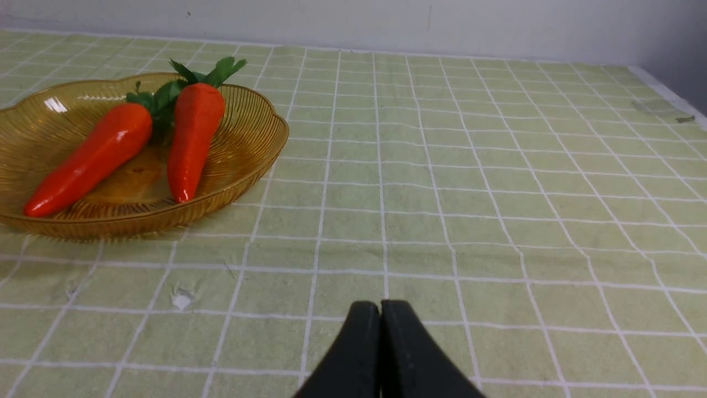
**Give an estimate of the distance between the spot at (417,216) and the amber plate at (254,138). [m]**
0.164 m

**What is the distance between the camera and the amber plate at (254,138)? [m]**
0.453 m

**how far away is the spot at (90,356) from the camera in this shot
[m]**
0.280 m

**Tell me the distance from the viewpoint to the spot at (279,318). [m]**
0.311 m

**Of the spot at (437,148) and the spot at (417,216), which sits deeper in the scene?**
the spot at (437,148)

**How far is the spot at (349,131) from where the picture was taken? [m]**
0.530 m

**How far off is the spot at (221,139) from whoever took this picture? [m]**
0.472 m

